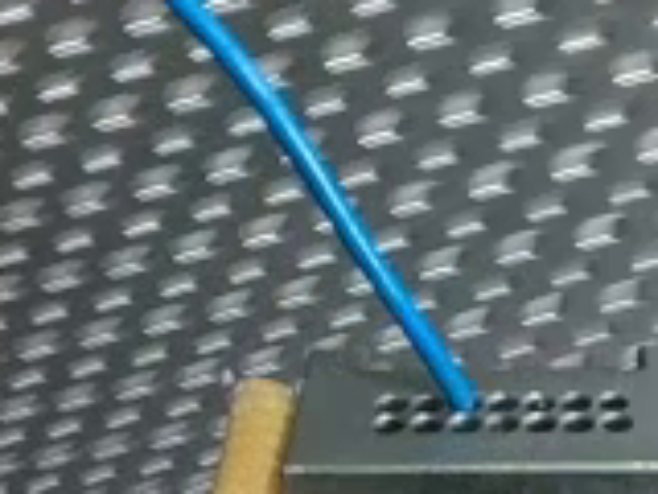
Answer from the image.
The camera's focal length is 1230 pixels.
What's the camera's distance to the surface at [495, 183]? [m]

0.281 m

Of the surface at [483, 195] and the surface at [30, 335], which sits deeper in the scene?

The surface at [30, 335]

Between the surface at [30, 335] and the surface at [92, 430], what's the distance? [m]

0.036 m

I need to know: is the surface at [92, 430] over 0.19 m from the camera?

Yep

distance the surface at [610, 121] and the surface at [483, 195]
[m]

0.036 m

